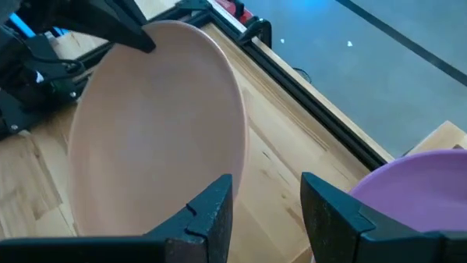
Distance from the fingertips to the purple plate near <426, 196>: 140mm.
